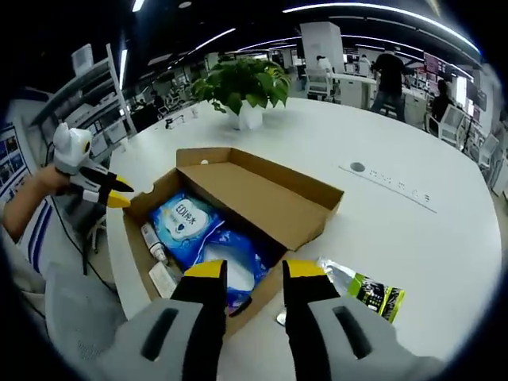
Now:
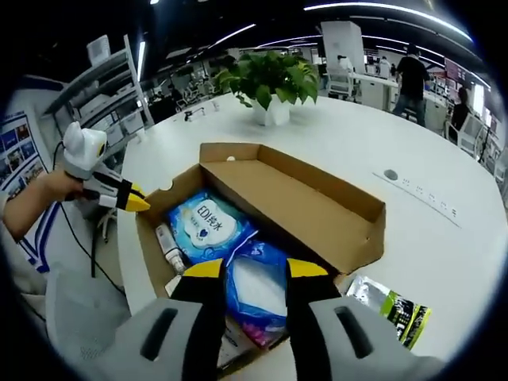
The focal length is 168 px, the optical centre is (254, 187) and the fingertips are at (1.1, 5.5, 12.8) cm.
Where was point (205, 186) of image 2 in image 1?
[182, 187]
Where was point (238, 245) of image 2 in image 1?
[207, 234]
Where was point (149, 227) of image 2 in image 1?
[135, 226]
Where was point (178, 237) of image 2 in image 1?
[160, 233]
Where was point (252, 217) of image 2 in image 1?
[220, 211]
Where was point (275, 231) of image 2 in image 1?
[236, 219]
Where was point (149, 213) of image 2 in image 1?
[135, 214]
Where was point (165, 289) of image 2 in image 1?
[149, 276]
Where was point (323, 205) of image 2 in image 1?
[285, 198]
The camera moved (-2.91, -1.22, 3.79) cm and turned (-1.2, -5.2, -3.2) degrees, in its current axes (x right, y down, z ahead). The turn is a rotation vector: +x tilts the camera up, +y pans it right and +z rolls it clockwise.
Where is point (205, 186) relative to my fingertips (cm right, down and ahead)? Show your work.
Same point in image 1: (182, 187)
Lens distortion: small
Without the rotation = (182, 187) rotated by (1.2, 5.2, 3.2) degrees = (200, 180)
Shift in y = 180 - 186 = -6 px, too small to triangulate
Depth ≈ 32.5 cm
Right of the camera ≈ -9.8 cm
Down from the camera ≈ -0.3 cm
From the fingertips = (right, down, depth) - fingertips = (-9.8, -0.3, 32.5) - (1.1, 5.5, 12.8) = (-10.9, -5.8, 19.7) cm
If I closed now, would that point be between the fingertips? no
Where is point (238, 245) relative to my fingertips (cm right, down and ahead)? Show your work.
Same point in image 1: (207, 234)
Lens distortion: small
Without the rotation = (207, 234) rotated by (1.2, 5.2, 3.2) degrees = (221, 227)
Shift in y = 227 - 245 = -18 px
Pixels from centre = 227 - 187 = 40 px
Depth = (focal length · move down - pixels from centre · move ahead) / shift = (168 · (-1.22) - 40 · 3.79) / (-18) = (-204.96 - 151.6) / (-18) = -356.56 / (-18) = 19.8 cm
Right of the camera ≈ -2.0 cm
Down from the camera ≈ 7.2 cm
From the fingertips = (right, down, depth) - fingertips = (-2.0, 7.2, 19.8) - (1.1, 5.5, 12.8) = (-3.1, 1.7, 7.0) cm
If I closed now, would that point be between the fingertips? no
